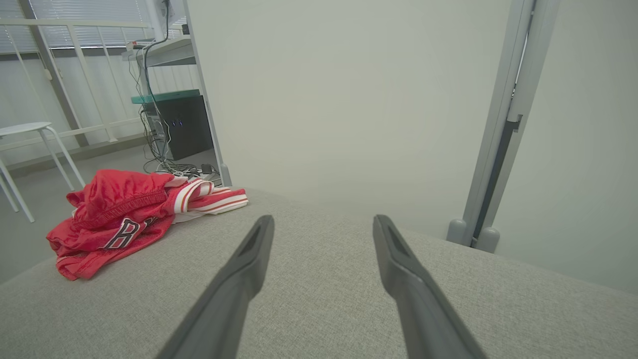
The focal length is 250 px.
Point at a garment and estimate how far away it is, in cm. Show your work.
Location: (129, 205)
Opposite edges: (123, 171), (156, 240)
Apparent size = √((156 - 123)² + (240 - 171)²) = 76 px
Physical size ≈ 11.5 cm
Depth = focal length · physical size / apparent size = 250 · 11.5 / 76 = 37.8 cm
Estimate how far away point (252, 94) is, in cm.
86.5
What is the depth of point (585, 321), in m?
0.22
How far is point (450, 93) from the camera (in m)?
0.53
